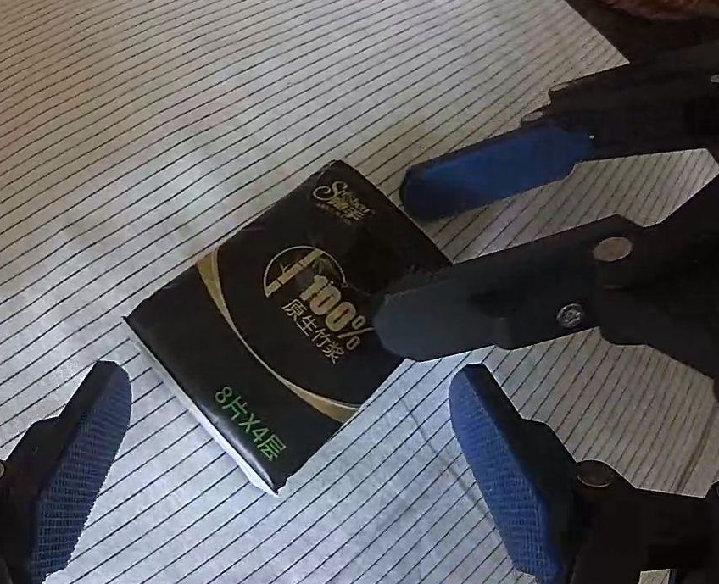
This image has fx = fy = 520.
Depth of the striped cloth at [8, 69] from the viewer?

5.8 in

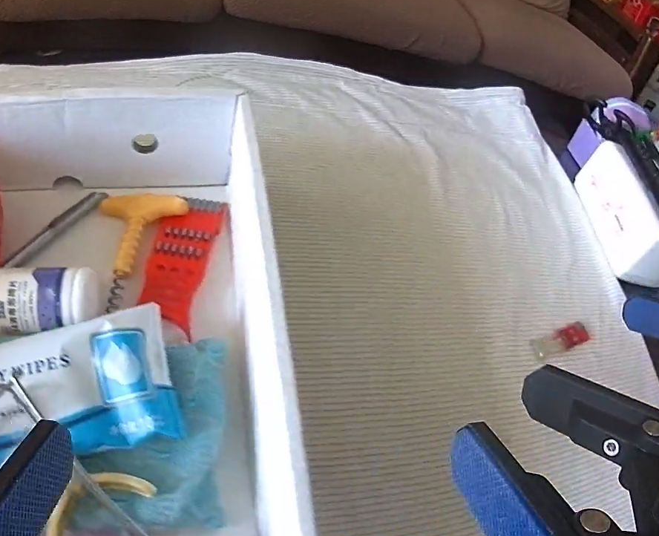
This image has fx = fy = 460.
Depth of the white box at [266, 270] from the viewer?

9.3 in

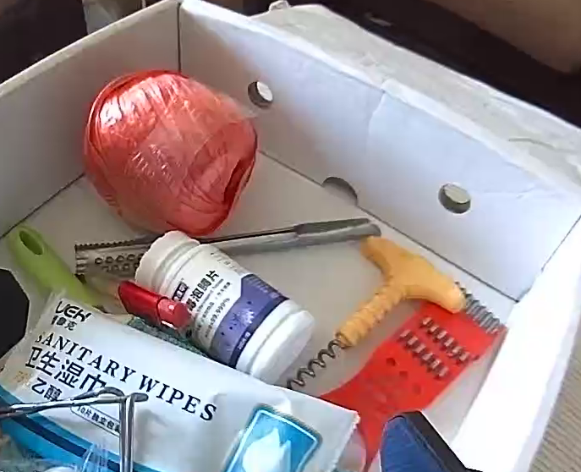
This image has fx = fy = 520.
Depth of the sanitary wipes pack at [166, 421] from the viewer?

8.0 in

